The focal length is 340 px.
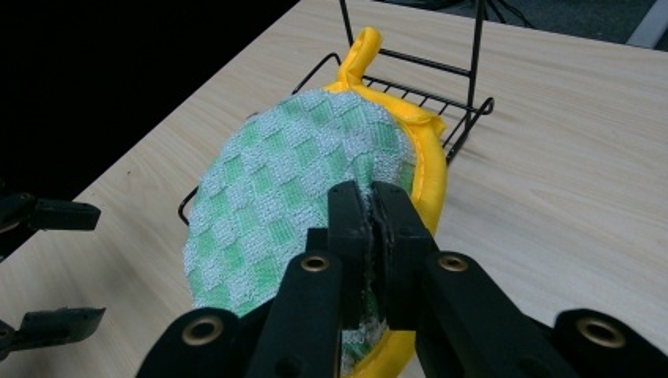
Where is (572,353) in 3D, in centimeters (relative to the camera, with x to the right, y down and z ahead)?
(3.8, 2.6, 5.4)

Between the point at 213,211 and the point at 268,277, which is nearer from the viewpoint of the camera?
the point at 268,277

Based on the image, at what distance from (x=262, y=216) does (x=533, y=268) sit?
17.9cm

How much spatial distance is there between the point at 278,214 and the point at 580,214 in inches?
8.18

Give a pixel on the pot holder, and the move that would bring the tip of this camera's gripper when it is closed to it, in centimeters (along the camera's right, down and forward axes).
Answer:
[292, 189], offset (-2.4, -0.6, 1.8)

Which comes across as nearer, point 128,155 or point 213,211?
point 213,211

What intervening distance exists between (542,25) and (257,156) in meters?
1.43

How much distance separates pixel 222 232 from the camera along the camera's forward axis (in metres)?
0.14

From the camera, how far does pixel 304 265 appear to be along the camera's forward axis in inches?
2.81

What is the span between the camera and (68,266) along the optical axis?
1.071 feet

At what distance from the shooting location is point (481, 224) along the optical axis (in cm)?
23.9

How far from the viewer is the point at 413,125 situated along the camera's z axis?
0.15 meters

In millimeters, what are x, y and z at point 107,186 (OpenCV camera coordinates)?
(-249, -2, 376)

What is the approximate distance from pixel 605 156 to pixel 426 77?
0.528ft

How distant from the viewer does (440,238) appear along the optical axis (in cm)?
24.2

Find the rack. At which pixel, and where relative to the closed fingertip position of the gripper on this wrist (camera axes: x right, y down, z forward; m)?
[471, 84], offset (0.088, -0.079, 0.125)

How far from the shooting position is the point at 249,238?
0.13m

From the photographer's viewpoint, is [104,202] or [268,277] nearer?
[268,277]

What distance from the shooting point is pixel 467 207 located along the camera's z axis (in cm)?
24.9
